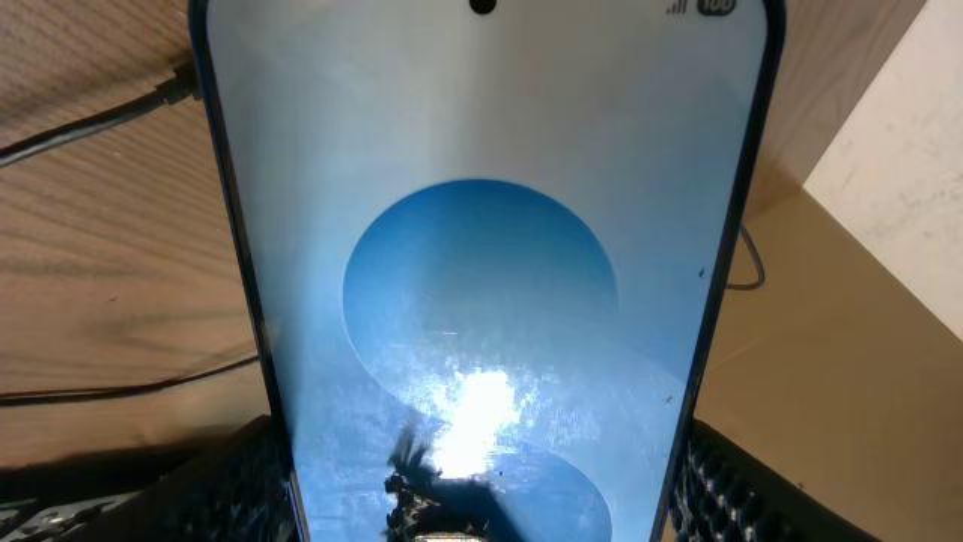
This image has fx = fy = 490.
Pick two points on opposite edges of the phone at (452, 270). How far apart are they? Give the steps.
Physical size ≈ 7.4 cm
Edges: (241, 270), (727, 270)
Apparent size = 727 - 241 = 486 px
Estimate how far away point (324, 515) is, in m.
0.100
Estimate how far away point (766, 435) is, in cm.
71.3
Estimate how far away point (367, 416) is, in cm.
8.8
